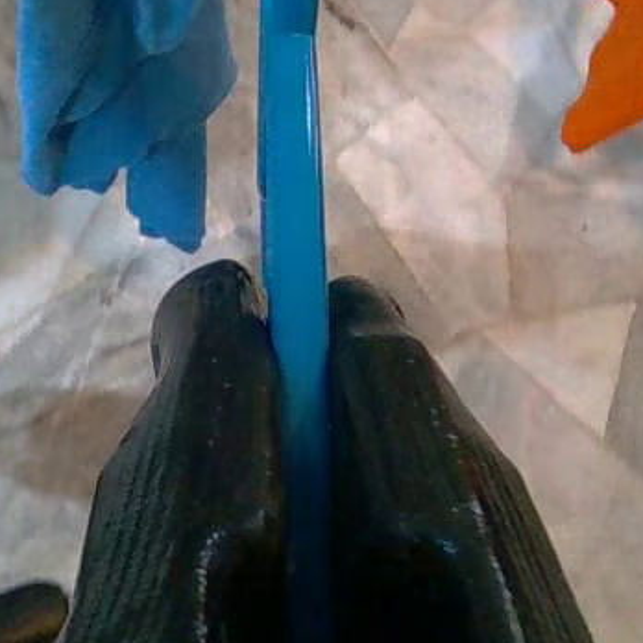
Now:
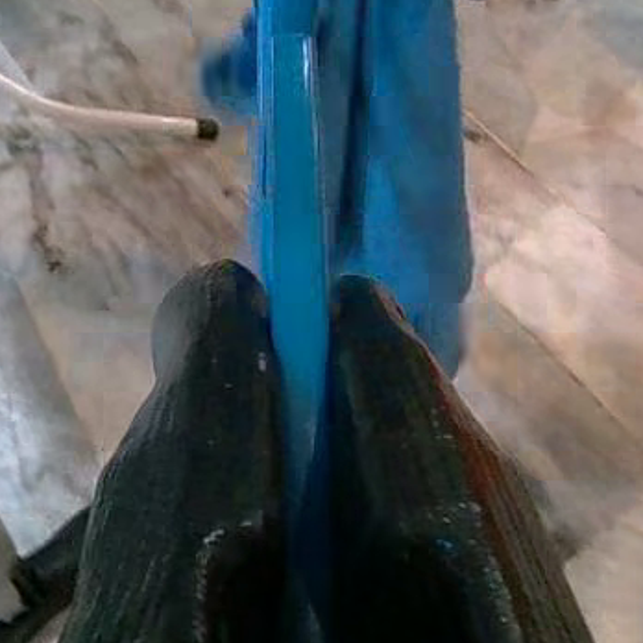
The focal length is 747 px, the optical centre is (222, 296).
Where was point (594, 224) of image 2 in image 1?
[439, 122]
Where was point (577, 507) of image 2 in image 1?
hidden
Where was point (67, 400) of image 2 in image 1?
out of view
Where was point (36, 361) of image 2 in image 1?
out of view
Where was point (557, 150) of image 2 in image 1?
[421, 48]
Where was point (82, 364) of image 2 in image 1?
out of view
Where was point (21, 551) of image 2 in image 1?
out of view
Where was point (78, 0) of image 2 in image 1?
out of view
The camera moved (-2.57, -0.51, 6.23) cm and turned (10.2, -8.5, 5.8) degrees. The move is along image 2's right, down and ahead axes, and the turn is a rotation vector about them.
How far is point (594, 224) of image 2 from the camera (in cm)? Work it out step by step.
Same point in image 1: (439, 122)
Lens distortion: small
Without the rotation = (439, 122) rotated by (-10.2, 8.5, -5.8) degrees = (544, 225)
Shift in x = 544 - 594 = -50 px
Pixels from centre = 544 - 222 = 322 px
Depth = (focal length * move right - pixels from centre * move ahead) / shift = (747 * (-2.57) - 322 * 6.23) / (-50) = (-1919.79 - 2006.06) / (-50) = -3925.85 / (-50) = 78.5 cm
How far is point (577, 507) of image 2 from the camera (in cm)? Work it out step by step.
Same point in image 1: hidden, so can't triangulate
Depth: about 65.7 cm
